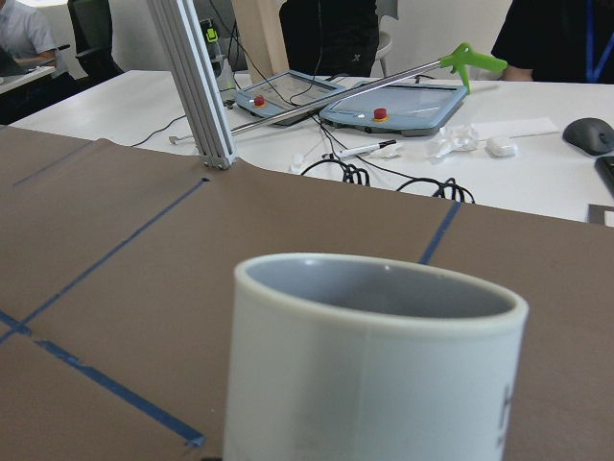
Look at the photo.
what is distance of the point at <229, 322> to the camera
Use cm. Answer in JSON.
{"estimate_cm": 47.6}

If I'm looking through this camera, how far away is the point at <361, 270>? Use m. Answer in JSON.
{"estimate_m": 0.162}

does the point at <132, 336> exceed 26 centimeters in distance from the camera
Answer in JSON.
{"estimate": true}

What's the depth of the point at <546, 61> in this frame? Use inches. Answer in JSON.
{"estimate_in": 50.3}

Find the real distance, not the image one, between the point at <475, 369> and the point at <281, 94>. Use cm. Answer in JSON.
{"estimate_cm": 118.2}

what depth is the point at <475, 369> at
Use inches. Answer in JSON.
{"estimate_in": 4.5}

